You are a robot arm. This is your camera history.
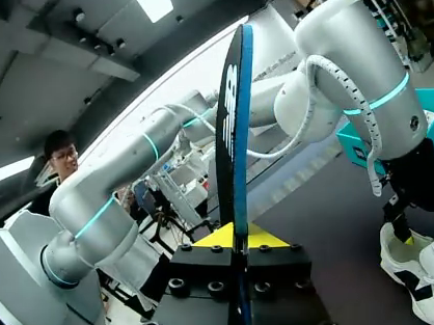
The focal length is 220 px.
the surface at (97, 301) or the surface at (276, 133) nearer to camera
The surface at (97, 301).

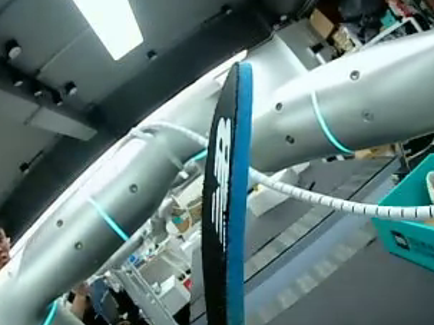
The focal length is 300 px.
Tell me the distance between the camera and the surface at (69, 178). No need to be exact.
4.6 meters.

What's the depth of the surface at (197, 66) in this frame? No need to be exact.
4.8 meters.

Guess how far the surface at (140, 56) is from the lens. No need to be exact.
4.5 meters.

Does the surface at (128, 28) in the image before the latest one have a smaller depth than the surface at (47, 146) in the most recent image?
Yes.

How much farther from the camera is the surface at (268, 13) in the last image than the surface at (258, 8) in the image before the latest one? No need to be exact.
0.9 meters.

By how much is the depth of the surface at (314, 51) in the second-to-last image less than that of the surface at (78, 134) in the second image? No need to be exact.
4.1 meters.

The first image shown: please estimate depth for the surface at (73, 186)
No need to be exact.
0.4 meters.

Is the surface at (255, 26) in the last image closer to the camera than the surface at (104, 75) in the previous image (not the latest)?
No.

